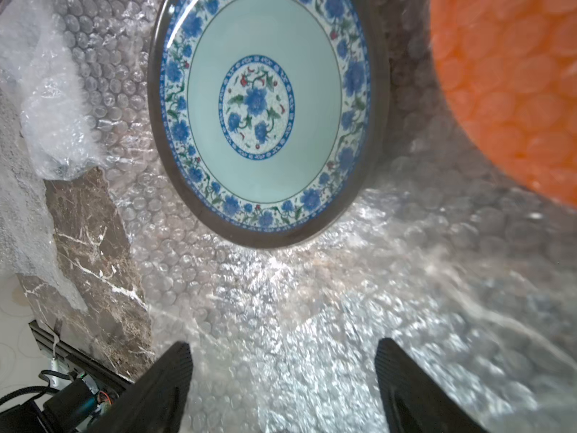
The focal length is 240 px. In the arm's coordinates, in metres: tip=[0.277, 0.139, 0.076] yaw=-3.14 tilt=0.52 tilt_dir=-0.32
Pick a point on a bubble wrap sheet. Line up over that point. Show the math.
Bubble wrap sheet: at (456, 265)
Spot straight below the gripper: (336, 270)
Error right in the image: about 0.059 m
Error up in the image: about 0.019 m
Image right, in the arm's axes = (cos(yaw), sin(yaw)) = (cos(-3.14), sin(-3.14)) = (-1.000, -0.002)
Image up, in the arm's axes = (-sin(yaw), cos(yaw)) = (0.002, -1.000)
Move = error right * image right + error up * image up = 0.059 * (-1.000, -0.002) + 0.019 * (0.002, -1.000) = (-0.059, -0.019) m
Target = tip + move = (0.277, 0.139) + (-0.059, -0.019) = (0.218, 0.120) m
Distance to move = sqrt((-0.059)^2 + (-0.019)^2) = 0.062 m
Lined up before moving (within 0.02 m)? 0.062 >= 0.02, so no
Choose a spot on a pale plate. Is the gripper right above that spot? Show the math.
Pale plate: at (268, 114)
Spot straight below the gripper: (336, 270)
Error right in the image: about -0.047 m
Error up in the image: about 0.086 m
Image right, in the arm's axes = (cos(yaw), sin(yaw)) = (cos(-3.14), sin(-3.14)) = (-1.000, -0.002)
Image up, in the arm's axes = (-sin(yaw), cos(yaw)) = (0.002, -1.000)
Move = error right * image right + error up * image up = -0.047 * (-1.000, -0.002) + 0.086 * (0.002, -1.000) = (0.047, -0.086) m
Target = tip + move = (0.277, 0.139) + (0.047, -0.086) = (0.324, 0.053) m
Distance to move = sqrt(0.047^2 + (-0.086)^2) = 0.098 m
Lined up (within 0.02 m)? 0.098 >= 0.02, so no
